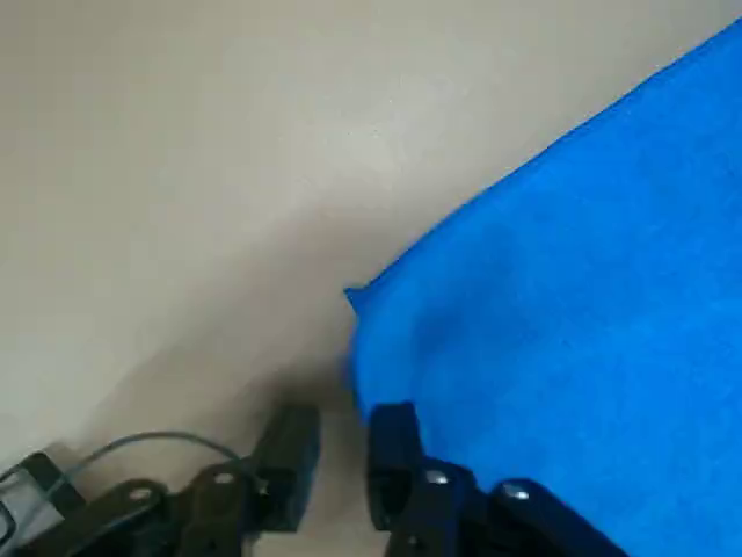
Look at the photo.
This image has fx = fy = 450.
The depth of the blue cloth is 21.5 centimetres.
